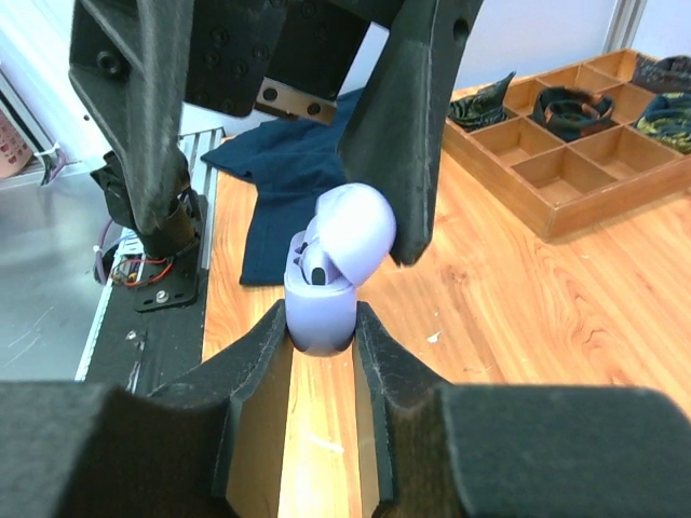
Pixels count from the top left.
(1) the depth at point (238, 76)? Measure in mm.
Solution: 150 millimetres.
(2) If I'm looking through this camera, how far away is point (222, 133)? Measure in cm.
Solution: 75 centimetres.
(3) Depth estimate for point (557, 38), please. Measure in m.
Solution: 0.73 metres.
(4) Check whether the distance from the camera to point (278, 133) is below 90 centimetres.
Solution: Yes.
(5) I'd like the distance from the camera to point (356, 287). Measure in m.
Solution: 0.11 metres.
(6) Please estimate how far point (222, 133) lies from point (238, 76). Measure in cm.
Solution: 65 centimetres.
